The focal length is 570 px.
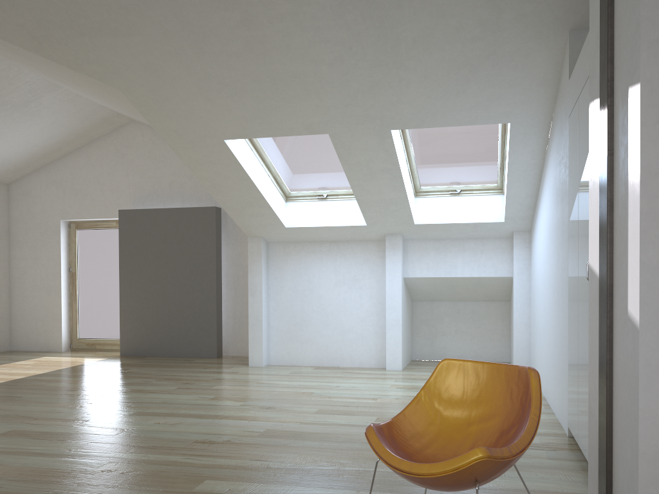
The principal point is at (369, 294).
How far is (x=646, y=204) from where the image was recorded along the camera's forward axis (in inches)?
61.3

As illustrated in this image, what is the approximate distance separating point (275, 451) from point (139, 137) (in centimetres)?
699

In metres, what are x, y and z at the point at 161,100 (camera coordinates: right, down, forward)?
(-1.83, -1.70, 5.02)

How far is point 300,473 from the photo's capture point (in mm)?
3271

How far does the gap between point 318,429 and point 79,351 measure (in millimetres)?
6745

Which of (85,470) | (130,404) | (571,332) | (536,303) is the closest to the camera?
(85,470)

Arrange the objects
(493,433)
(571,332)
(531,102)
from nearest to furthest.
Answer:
(493,433) → (571,332) → (531,102)

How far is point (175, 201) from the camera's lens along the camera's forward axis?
29.1 ft

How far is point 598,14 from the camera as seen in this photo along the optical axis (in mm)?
2132

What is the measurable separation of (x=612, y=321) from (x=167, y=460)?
2.79 m

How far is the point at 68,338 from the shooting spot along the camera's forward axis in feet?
31.1

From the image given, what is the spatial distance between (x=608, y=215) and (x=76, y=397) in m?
5.30

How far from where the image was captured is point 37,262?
370 inches

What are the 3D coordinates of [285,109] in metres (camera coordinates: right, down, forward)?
(-0.73, -1.62, 5.02)

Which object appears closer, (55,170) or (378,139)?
(378,139)

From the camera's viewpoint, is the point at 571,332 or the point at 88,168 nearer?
the point at 571,332

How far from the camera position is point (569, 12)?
12.6ft

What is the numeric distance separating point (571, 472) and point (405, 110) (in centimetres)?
319

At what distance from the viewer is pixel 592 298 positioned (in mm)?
2265

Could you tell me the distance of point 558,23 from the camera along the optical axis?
12.9 ft

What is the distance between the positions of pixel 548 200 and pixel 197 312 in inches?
215

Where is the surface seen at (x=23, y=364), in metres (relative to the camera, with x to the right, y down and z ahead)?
(-4.76, 0.97, 7.87)

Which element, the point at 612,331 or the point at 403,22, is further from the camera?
the point at 403,22
